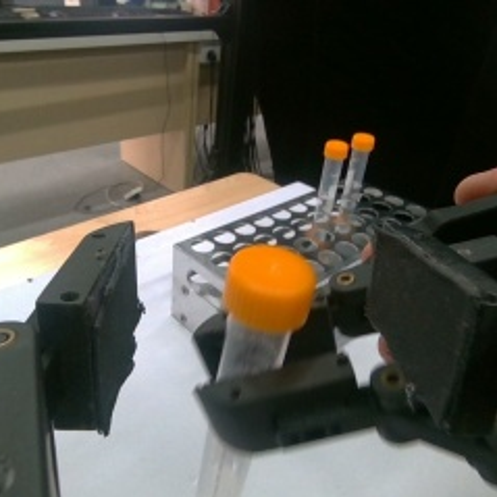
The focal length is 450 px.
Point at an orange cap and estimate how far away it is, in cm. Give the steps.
Position in the image: (271, 275)
Endpoints: (225, 289), (315, 289)
Size in pixels = 315 - 225 = 90 px
Real size ≈ 2.0 cm
Distance from the camera = focal length × real size / size in pixels = 450 × 2.0 / 90 = 10.0 cm
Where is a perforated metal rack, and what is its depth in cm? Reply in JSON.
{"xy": [279, 225], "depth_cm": 39.2}
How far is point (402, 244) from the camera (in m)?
0.091
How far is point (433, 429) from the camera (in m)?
0.100
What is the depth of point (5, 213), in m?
1.936
